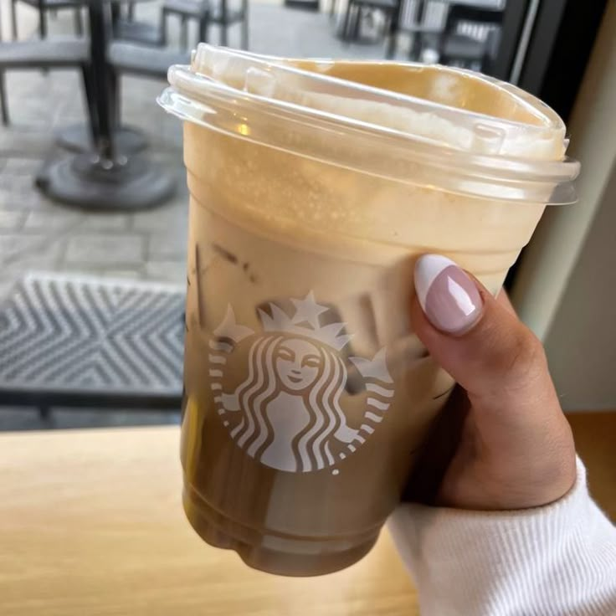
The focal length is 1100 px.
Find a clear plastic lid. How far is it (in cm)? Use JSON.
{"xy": [383, 120], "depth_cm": 25.0}
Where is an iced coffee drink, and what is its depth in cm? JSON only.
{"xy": [332, 279], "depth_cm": 25.9}
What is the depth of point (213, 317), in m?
0.284
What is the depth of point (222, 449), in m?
0.302
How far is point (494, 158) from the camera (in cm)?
25.1
